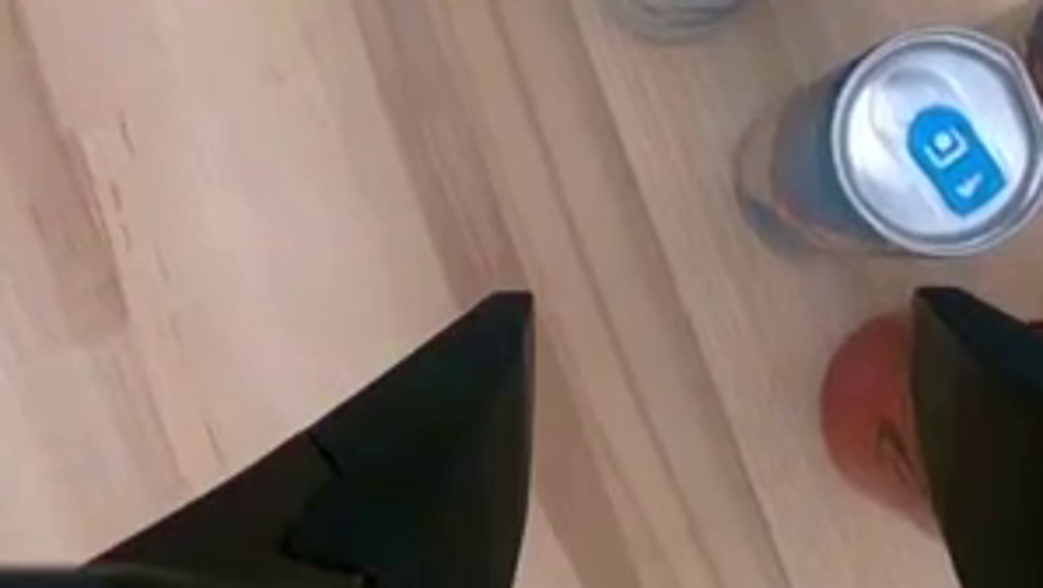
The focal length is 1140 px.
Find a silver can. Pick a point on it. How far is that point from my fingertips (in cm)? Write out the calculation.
Where the fingertips would meet: pixel (740, 331), depth: about 10.9 cm
Silver can: pixel (897, 162), depth: about 25.8 cm
Ahead = object depth - fingertip depth = 25.8 - 10.9 = 14.9 cm
Right of the fingertips: about 5.0 cm
Down from the fingertips: about -1.3 cm
Straight-line distance = sqrt(ahead^2 + right^2 + down^2) = sqrt(14.9^2 + 5.0^2 + (-1.3)^2) = 15.8 cm
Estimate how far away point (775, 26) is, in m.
0.396
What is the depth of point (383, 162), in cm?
42.2
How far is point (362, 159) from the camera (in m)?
0.421
